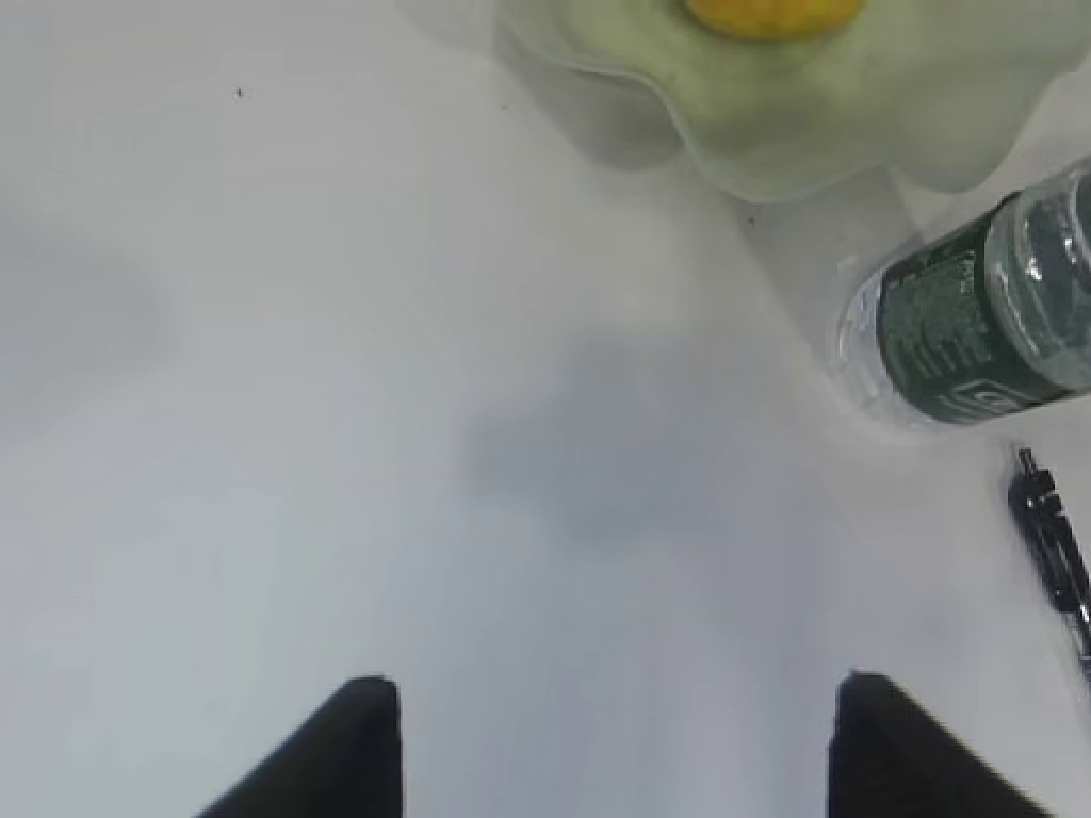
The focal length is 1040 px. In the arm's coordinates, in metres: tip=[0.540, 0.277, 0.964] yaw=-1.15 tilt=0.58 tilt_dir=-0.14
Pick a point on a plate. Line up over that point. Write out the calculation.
Plate: pixel (876, 109)
Going straight down, the gripper lands at: (391, 656)
Gap right in the picture ≈ 0.155 m
Gap up in the picture ≈ 0.183 m
Picture right, in the arm's axes = (cos(yaw), sin(yaw)) = (cos(-1.15), sin(-1.15)) = (0.408, -0.913)
Picture up, in the arm's axes = (-sin(yaw), cos(yaw)) = (0.913, 0.408)
Move = gap right × picture right + gap up × picture up = 0.155 × (0.408, -0.913) + 0.183 × (0.913, 0.408) = (0.230, -0.067) m
New position = tip + move = (0.540, 0.277) + (0.230, -0.067) = (0.770, 0.210) m
Distance to move = √(0.230² + (-0.067)²) = 0.240 m
Lined up to begin with (within 0.02 m)? 0.240 ≥ 0.02, so no
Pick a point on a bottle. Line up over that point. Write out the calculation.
Bottle: pixel (1068, 299)
Going straight down, the gripper lands at: (391, 656)
Gap right in the picture ≈ 0.150 m
Gap up in the picture ≈ 0.093 m
Picture right, in the arm's axes = (cos(yaw), sin(yaw)) = (cos(-1.15), sin(-1.15)) = (0.408, -0.913)
Picture up, in the arm's axes = (-sin(yaw), cos(yaw)) = (0.913, 0.408)
Move = gap right × picture right + gap up × picture up = 0.150 × (0.408, -0.913) + 0.093 × (0.913, 0.408) = (0.146, -0.099) m
New position = tip + move = (0.540, 0.277) + (0.146, -0.099) = (0.686, 0.178) m
Distance to move = √(0.146² + (-0.099)²) = 0.176 m
Lined up to begin with (within 0.02 m)? 0.176 ≥ 0.02, so no
